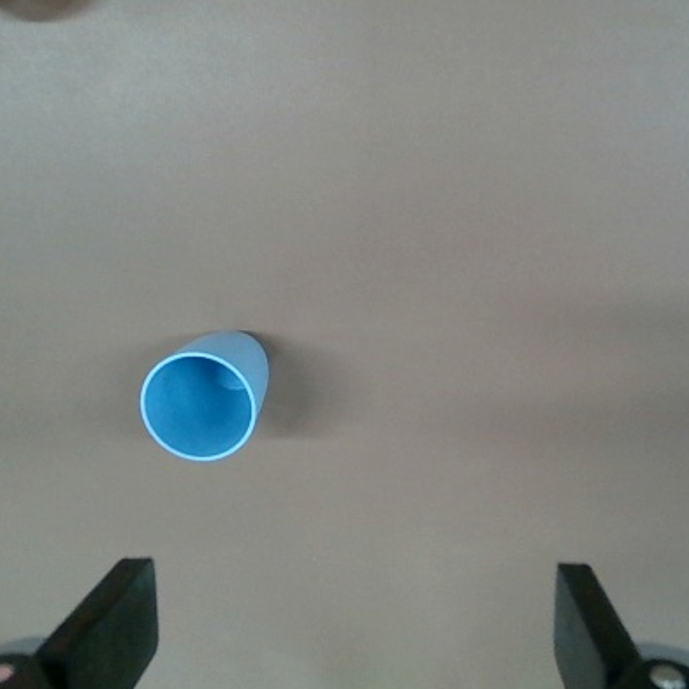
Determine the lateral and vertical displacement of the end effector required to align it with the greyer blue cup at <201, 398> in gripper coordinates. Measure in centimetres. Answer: 14.8 to the left, 3.6 down
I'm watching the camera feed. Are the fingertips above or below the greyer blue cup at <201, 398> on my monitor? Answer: below
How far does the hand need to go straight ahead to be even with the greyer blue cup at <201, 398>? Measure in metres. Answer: 0.372
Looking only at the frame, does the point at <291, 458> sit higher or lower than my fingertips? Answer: higher
